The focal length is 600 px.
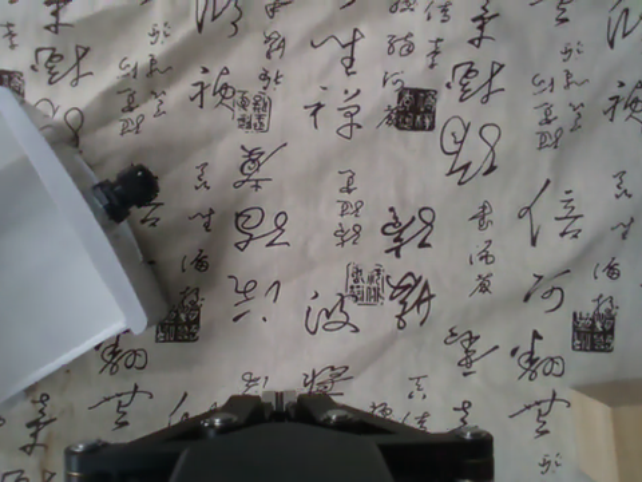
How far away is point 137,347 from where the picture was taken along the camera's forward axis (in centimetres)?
43.5

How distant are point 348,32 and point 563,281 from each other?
24.4 centimetres

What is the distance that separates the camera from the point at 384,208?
45.0 cm

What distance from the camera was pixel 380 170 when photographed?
45.1 centimetres

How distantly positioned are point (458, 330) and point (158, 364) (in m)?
0.221

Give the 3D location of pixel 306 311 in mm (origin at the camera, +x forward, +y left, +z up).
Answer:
(443, 10, -52)

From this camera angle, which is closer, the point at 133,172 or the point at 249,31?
the point at 133,172

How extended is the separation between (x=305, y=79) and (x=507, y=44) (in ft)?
0.503

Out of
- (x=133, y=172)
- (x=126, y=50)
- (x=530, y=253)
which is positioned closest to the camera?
(x=133, y=172)

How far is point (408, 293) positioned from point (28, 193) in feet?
0.939

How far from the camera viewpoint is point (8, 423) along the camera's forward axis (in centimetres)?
42.7

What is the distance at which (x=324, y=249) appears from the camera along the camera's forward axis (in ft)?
1.462

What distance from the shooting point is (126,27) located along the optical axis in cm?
41.9

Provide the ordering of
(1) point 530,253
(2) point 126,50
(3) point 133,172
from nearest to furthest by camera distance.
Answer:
(3) point 133,172 → (2) point 126,50 → (1) point 530,253

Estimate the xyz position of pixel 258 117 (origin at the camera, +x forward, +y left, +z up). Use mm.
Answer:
(445, 46, 92)

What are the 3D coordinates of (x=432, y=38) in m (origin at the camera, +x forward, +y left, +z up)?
(0.456, -0.083, 0.151)

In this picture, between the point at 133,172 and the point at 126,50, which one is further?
the point at 126,50

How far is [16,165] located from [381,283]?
0.280 metres

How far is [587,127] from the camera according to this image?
46.1 cm

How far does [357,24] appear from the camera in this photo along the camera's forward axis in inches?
17.79

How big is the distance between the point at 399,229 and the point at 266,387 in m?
0.151

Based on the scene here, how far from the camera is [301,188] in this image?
0.446 metres

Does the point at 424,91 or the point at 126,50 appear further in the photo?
the point at 424,91
